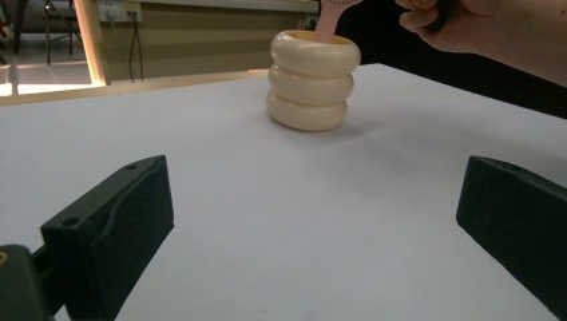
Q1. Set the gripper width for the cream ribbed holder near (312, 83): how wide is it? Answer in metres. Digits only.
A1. 0.097

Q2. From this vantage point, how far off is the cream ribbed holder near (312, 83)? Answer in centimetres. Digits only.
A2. 31.3

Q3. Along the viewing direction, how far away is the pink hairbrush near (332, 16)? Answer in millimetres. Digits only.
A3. 322

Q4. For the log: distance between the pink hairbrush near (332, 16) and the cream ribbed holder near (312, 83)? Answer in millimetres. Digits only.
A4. 81

